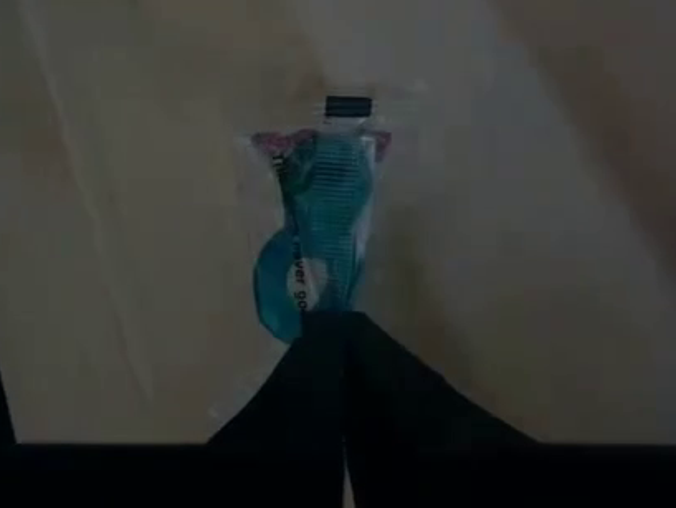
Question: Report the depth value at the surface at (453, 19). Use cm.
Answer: I'd say 13.6 cm.

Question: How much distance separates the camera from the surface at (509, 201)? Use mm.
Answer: Roughly 128 mm from the viewpoint.

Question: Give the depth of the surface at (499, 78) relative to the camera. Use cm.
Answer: About 13.1 cm.

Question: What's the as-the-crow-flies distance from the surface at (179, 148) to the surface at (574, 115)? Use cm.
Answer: 10.7 cm or so.

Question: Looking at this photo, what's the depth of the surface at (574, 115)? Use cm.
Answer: That's 12.5 cm.

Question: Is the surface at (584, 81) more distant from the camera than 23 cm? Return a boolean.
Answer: false

